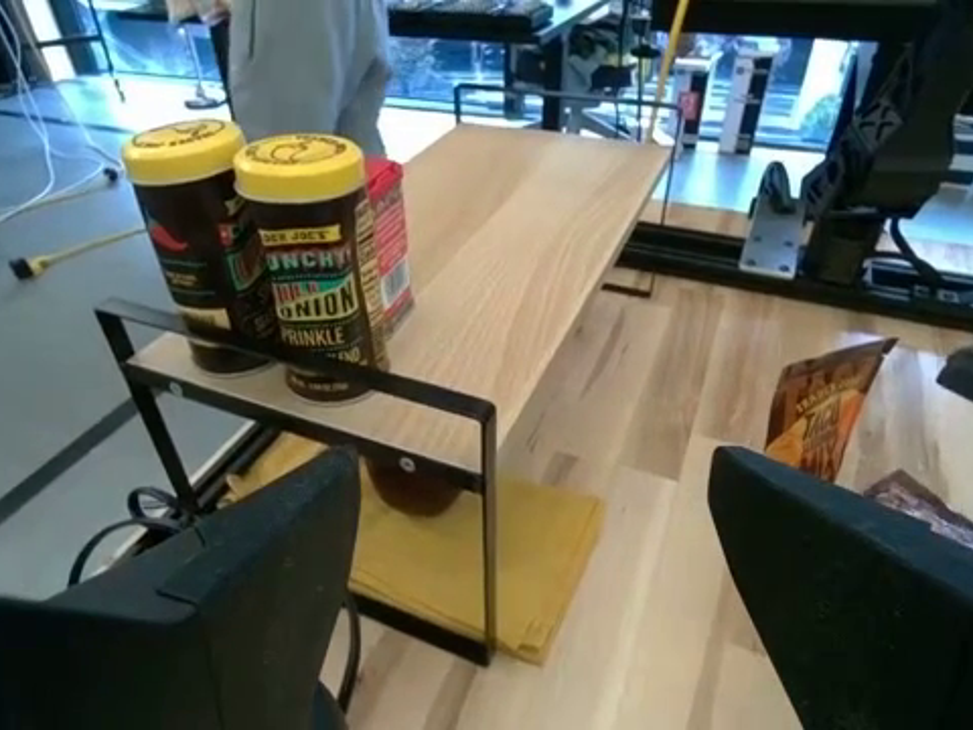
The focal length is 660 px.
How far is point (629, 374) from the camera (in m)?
0.548
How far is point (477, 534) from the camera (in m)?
0.410
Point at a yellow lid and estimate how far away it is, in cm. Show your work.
Location: (181, 153)
Endpoints: (126, 164), (243, 140)
Apparent span = √((243 - 126)² + (164 - 140)²) = 119 px
Physical span ≈ 4.6 cm
Distance = focal length · physical span / apparent span = 660 · 4.6 / 119 = 25.5 cm
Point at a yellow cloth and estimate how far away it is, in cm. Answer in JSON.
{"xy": [414, 570], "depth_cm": 39.0}
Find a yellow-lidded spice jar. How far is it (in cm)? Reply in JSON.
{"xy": [303, 179], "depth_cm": 23.7}
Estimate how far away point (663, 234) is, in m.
0.702
